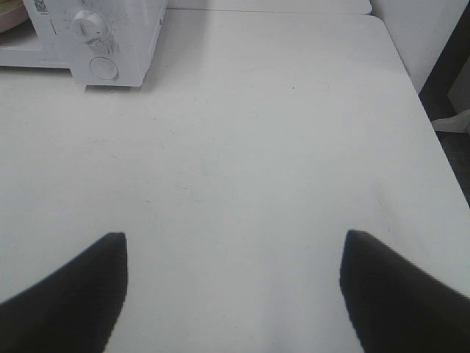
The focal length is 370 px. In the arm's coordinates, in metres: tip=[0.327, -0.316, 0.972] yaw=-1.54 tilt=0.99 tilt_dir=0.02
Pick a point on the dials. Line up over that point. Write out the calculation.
Dials: at (90, 24)
Spot straight below the gripper: below the picture
Offset right in the picture ≈ -0.156 m
Offset up in the picture ≈ 0.333 m
Picture right, in the arm's axes = (cos(yaw), sin(yaw)) = (cos(-1.54), sin(-1.54)) = (0.031, -1.000)
Picture up, in the arm's axes = (-sin(yaw), cos(yaw)) = (1.000, 0.031)
Move = offset right · picture right + offset up · picture up = -0.156 · (0.031, -1.000) + 0.333 · (1.000, 0.031) = (0.328, 0.166) m
Target = tip + move = (0.327, -0.316) + (0.328, 0.166) = (0.655, -0.150) m
Distance to move = √(0.328² + 0.166²) = 0.368 m
Lined up before the move (within 0.02 m)? 0.368 ≥ 0.02, so no
